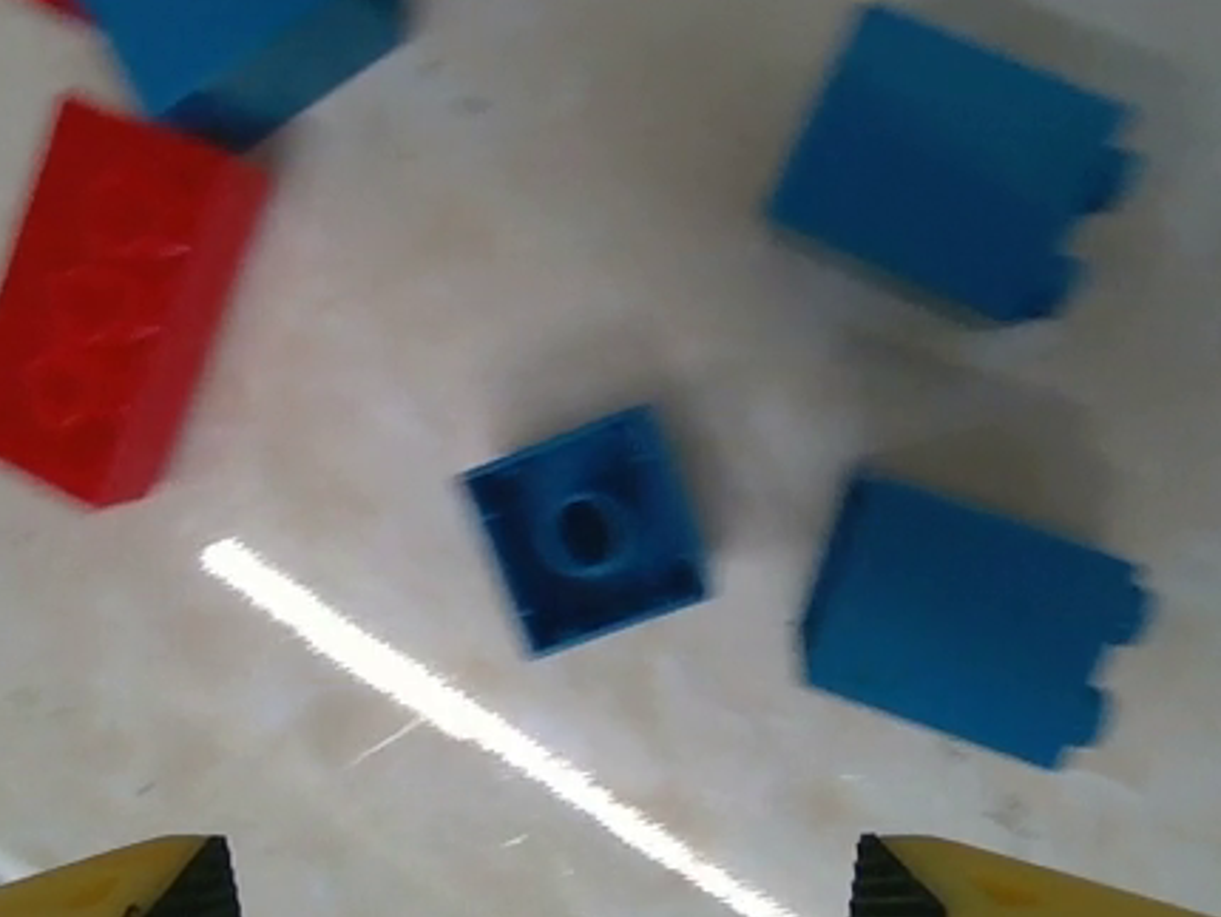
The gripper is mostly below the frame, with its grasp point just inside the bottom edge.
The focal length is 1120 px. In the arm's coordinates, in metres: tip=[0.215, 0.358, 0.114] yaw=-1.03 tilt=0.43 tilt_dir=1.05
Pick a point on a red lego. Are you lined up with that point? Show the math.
Red lego: at (137, 222)
Going straight down, the gripper lands at: (673, 626)
Gap right in the picture: about -0.085 m
Gap up in the picture: about 0.070 m
Picture right, in the arm's axes = (cos(yaw), sin(yaw)) = (cos(-1.03), sin(-1.03)) = (0.515, -0.857)
Picture up, in the arm's axes = (-sin(yaw), cos(yaw)) = (0.857, 0.515)
Move = gap right * picture right + gap up * picture up = -0.085 * (0.515, -0.857) + 0.070 * (0.857, 0.515) = (0.016, 0.109) m
New position = tip + move = (0.215, 0.358) + (0.016, 0.109) = (0.231, 0.467) m
Length of the move = sqrt(0.016^2 + 0.109^2) = 0.110 m
Lined up (within 0.02 m)? 0.110 >= 0.02, so no
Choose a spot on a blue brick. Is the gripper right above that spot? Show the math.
Blue brick: at (586, 512)
Going straight down, the gripper lands at: (673, 626)
Gap right in the picture: about -0.012 m
Gap up in the picture: about 0.022 m
Picture right, in the arm's axes = (cos(yaw), sin(yaw)) = (cos(-1.03), sin(-1.03)) = (0.515, -0.857)
Picture up, in the arm's axes = (-sin(yaw), cos(yaw)) = (0.857, 0.515)
Move = gap right * picture right + gap up * picture up = -0.012 * (0.515, -0.857) + 0.022 * (0.857, 0.515) = (0.013, 0.022) m
New position = tip + move = (0.215, 0.358) + (0.013, 0.022) = (0.228, 0.380) m
Length of the move = sqrt(0.013^2 + 0.022^2) = 0.026 m
Lined up (within 0.02 m)? 0.026 >= 0.02, so no
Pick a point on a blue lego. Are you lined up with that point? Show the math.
Blue lego: at (952, 160)
Going straight down, the gripper lands at: (673, 626)
Gap right in the picture: about 0.041 m
Gap up in the picture: about 0.072 m
Picture right, in the arm's axes = (cos(yaw), sin(yaw)) = (cos(-1.03), sin(-1.03)) = (0.515, -0.857)
Picture up, in the arm's axes = (-sin(yaw), cos(yaw)) = (0.857, 0.515)
Move = gap right * picture right + gap up * picture up = 0.041 * (0.515, -0.857) + 0.072 * (0.857, 0.515) = (0.083, 0.002) m
New position = tip + move = (0.215, 0.358) + (0.083, 0.002) = (0.298, 0.360) m
Length of the move = sqrt(0.083^2 + 0.002^2) = 0.083 m
Lined up (within 0.02 m)? 0.083 >= 0.02, so no
